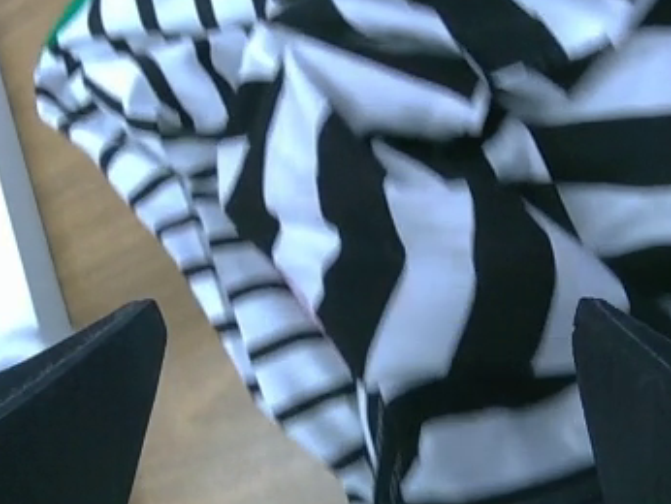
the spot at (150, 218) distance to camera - 0.237 meters.
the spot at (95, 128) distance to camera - 0.248 meters.
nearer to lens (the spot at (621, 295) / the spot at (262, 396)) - The spot at (621, 295).
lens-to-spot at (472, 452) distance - 0.184 meters.
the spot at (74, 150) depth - 0.355 meters.
